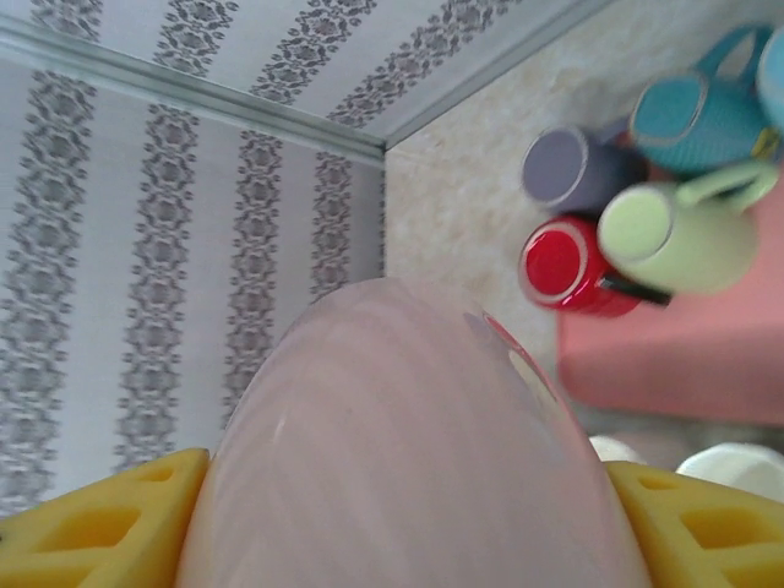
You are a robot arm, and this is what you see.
Which is the more faraway one, the pink tray or the light blue mug near (698, 121)?
(A) the light blue mug (B) the pink tray
-> (B) the pink tray
What is the depth value of the red mug near (565, 275)?
(A) 0.660 m (B) 0.411 m
-> (B) 0.411 m
width of the pale green mug near (676, 238)?
(A) 0.242 m (B) 0.116 m
-> (B) 0.116 m
Estimate, in the real 3D scene, the distance from the red mug near (565, 275) to the light blue mug near (698, 121).
(A) 0.147 m (B) 0.072 m (C) 0.299 m
-> (A) 0.147 m
